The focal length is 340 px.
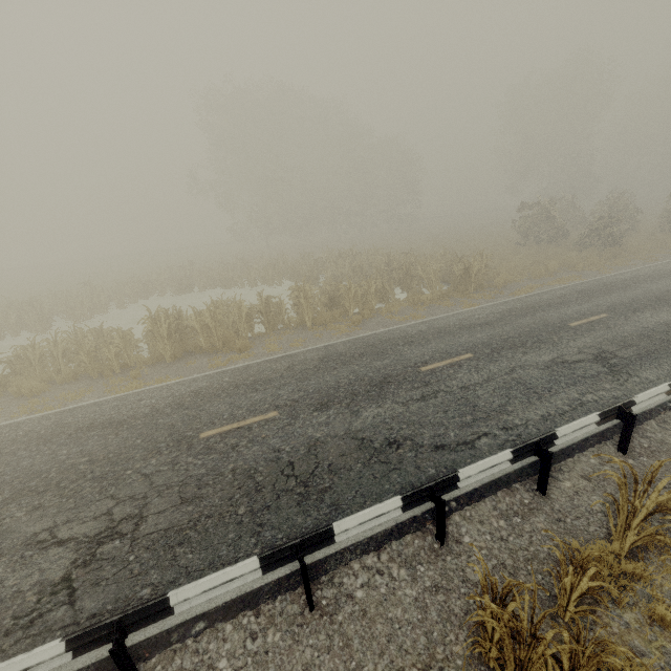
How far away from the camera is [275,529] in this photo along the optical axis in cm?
521

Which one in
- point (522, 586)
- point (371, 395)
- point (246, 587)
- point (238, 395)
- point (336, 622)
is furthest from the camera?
point (238, 395)

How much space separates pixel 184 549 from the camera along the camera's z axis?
5035 mm

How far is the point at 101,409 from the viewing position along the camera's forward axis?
30.2 feet

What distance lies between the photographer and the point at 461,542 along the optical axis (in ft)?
16.2

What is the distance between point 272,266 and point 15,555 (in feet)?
69.6

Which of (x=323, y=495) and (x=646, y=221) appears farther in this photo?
(x=646, y=221)

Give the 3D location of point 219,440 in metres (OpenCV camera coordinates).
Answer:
(-2.51, 2.29, 7.28)

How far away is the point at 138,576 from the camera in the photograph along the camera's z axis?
4.74 meters

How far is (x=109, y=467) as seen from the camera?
6836 millimetres

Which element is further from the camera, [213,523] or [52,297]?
[52,297]

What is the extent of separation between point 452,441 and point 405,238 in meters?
34.1

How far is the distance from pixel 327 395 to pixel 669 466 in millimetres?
6635

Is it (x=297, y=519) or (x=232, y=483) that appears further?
(x=232, y=483)

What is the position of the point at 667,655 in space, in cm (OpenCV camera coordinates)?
(353, 341, 357)

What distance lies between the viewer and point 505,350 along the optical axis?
32.4 ft

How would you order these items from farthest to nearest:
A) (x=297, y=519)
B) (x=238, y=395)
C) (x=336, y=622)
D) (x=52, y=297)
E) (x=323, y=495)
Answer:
(x=52, y=297)
(x=238, y=395)
(x=323, y=495)
(x=297, y=519)
(x=336, y=622)

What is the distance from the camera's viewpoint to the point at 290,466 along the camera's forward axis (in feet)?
21.0

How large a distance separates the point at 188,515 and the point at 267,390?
12.8 feet

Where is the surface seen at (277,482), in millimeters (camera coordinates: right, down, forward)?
(-1050, 2658, 6055)
